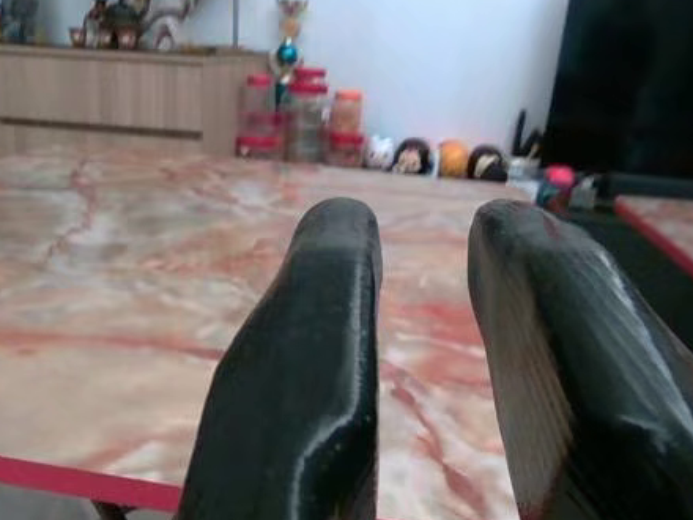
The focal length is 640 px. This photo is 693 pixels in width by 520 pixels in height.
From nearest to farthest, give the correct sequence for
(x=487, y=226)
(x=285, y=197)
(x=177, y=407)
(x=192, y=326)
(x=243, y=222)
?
(x=487, y=226) < (x=177, y=407) < (x=192, y=326) < (x=243, y=222) < (x=285, y=197)

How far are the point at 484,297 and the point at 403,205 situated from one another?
34.21 inches

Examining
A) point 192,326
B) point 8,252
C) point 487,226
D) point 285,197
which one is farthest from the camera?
point 285,197

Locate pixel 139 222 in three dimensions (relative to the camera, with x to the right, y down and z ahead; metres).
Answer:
(-0.254, -0.045, 0.773)

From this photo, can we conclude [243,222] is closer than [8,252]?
No

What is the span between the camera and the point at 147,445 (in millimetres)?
369

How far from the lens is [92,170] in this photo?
1029mm

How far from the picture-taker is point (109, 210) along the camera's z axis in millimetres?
817

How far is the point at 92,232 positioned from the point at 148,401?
373 mm

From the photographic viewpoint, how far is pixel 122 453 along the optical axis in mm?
361

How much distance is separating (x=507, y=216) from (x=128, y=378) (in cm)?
39.6

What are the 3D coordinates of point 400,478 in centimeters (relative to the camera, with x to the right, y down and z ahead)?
(3.0, 12.1, 35.5)

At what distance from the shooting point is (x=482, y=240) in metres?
0.09

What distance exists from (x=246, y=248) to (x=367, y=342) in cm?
65.1

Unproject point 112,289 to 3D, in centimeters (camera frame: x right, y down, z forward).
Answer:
(-21.4, 2.7, 57.5)

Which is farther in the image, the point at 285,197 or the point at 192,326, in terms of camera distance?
the point at 285,197

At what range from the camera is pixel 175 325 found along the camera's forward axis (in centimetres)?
51.6

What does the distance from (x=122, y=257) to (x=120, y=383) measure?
0.25 m

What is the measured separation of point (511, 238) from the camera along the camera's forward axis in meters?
0.08

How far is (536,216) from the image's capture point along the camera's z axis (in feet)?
0.29

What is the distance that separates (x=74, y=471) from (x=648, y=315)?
347 mm

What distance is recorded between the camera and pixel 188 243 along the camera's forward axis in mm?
712

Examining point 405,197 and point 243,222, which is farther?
point 405,197
